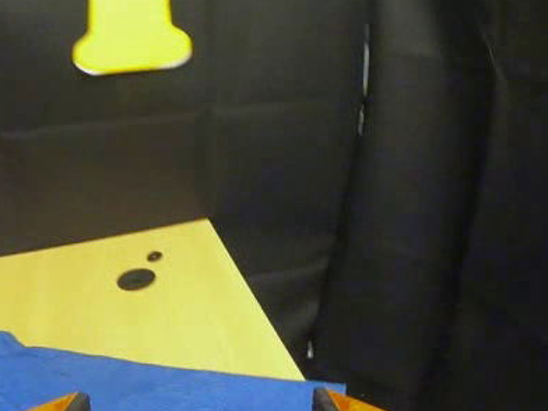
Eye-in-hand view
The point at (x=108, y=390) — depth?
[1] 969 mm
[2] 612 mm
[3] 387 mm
[3]
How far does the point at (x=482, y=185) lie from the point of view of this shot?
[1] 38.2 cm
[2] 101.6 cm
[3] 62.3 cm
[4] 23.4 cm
[3]
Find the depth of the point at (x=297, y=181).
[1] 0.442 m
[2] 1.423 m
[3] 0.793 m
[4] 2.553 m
[3]
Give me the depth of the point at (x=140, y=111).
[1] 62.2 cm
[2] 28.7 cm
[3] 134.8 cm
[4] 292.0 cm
[1]
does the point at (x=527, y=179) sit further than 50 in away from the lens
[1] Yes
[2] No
[2]
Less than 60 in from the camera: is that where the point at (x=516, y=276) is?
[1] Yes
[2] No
[1]
